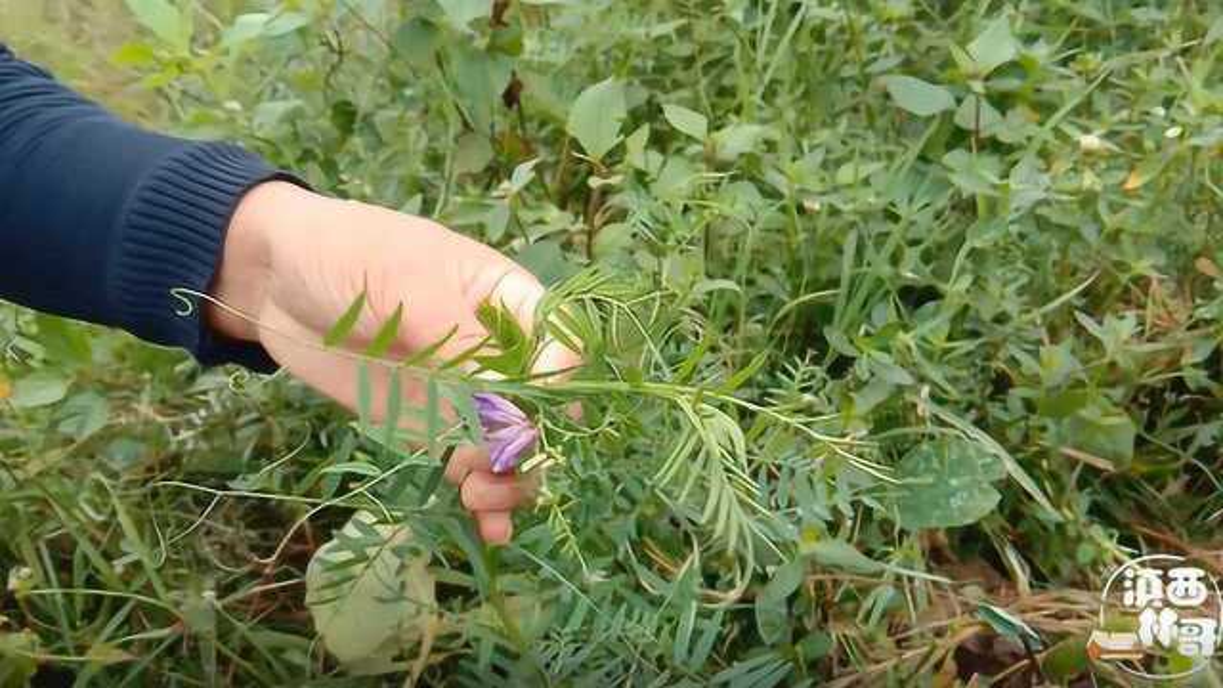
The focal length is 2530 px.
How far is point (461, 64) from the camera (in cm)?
129.4
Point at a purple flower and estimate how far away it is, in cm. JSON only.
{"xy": [505, 430], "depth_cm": 87.5}
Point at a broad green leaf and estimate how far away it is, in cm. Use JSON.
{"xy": [369, 593], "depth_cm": 107.0}
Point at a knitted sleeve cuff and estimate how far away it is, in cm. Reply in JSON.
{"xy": [184, 249], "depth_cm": 100.8}
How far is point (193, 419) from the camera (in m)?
1.199
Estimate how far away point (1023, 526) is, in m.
1.174
